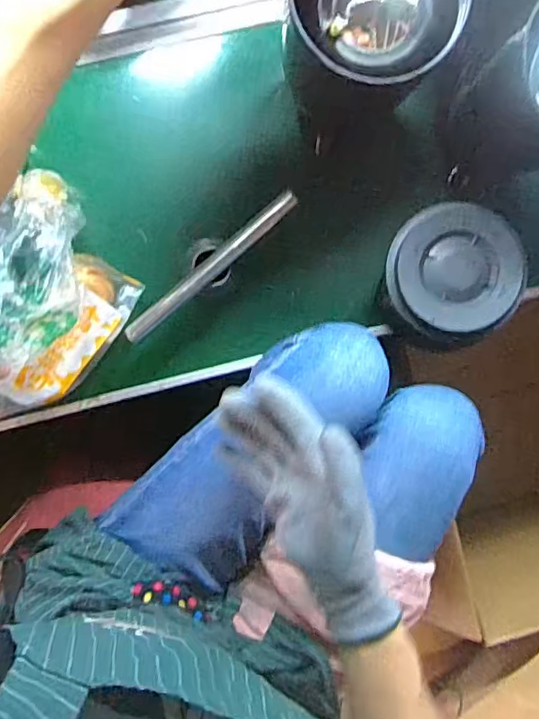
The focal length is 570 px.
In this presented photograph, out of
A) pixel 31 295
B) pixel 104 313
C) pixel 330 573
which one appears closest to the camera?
pixel 330 573

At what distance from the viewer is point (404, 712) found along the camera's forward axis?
0.41 metres

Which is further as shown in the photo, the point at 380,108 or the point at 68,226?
the point at 380,108

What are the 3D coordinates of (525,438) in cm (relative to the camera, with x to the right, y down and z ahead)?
(55.1, 17.1, 122.3)

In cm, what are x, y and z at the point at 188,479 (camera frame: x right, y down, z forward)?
(-7.6, 11.3, 53.3)

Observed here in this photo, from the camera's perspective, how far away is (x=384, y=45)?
43.8 cm

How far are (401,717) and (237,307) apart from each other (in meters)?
0.40

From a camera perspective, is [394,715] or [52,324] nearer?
[394,715]

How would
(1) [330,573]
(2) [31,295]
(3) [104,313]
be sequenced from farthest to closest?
1. (3) [104,313]
2. (2) [31,295]
3. (1) [330,573]

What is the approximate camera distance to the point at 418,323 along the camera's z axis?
20.19 inches

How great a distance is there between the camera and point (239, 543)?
0.55m

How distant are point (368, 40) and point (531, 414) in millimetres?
978

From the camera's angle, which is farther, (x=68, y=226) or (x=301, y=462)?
(x=68, y=226)

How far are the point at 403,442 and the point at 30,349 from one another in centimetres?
34.0

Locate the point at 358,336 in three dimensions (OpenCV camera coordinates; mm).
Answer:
(79, -20, 504)

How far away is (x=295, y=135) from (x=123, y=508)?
41.4 cm

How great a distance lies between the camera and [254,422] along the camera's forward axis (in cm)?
43.9

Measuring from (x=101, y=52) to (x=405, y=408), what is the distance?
45.8cm

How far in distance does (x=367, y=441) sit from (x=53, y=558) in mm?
320

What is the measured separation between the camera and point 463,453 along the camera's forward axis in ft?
1.69

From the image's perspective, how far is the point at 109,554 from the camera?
1.772 feet

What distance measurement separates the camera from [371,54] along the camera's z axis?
0.44 meters

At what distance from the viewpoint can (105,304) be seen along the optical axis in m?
0.56
